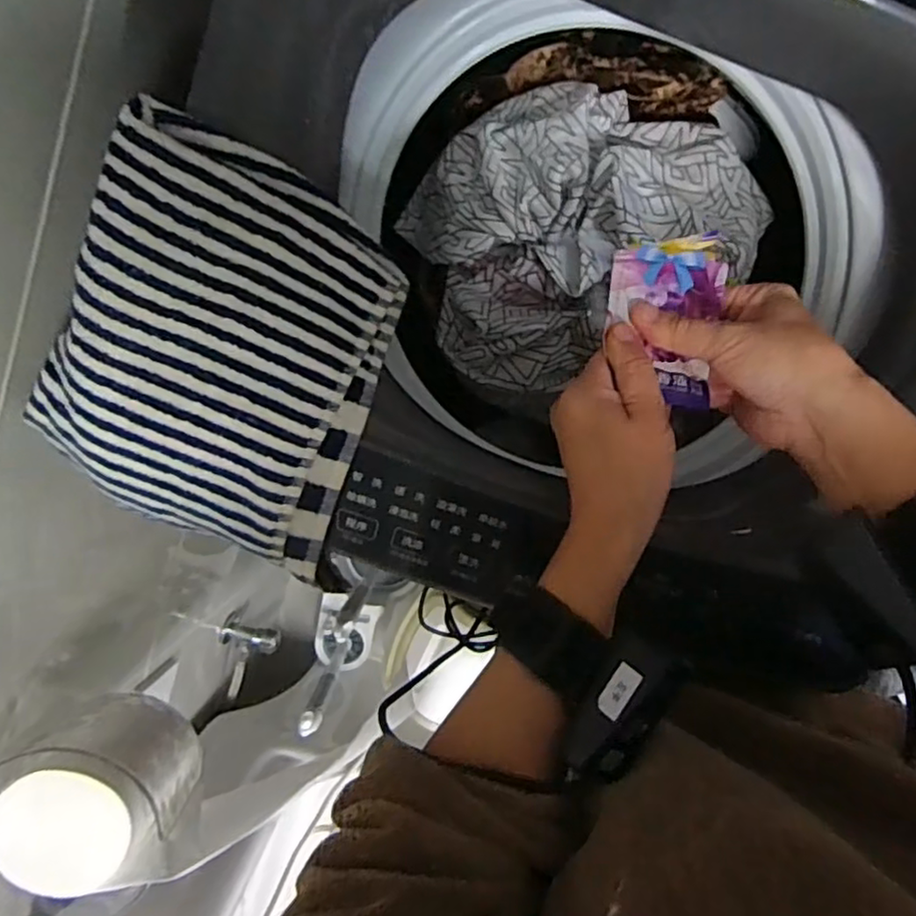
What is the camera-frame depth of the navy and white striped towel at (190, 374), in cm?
34.9
